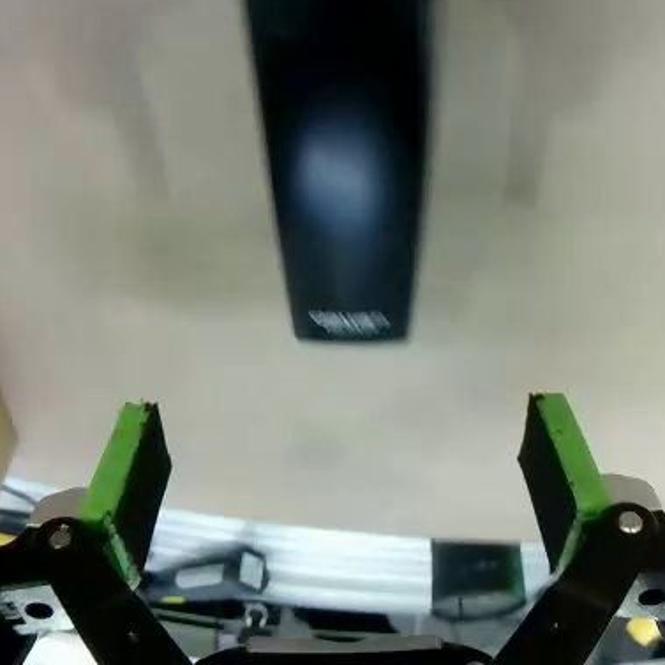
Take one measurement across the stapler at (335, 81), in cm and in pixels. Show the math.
True size ≈ 2.6 cm
Edge pixels: (254, 81), (429, 81)
Size in the image = 429 − 254 = 175 px
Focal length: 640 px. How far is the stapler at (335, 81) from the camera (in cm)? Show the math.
Depth = focal length × true size / size in the image = 640 × 2.6 / 175 = 9.5 cm
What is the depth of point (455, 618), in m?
0.472
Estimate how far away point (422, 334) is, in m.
0.189
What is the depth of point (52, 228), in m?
0.173
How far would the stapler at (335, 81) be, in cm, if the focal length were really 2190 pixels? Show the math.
Depth = focal length × true size / size in the image = 2190 × 2.6 / 175 = 32.5 cm
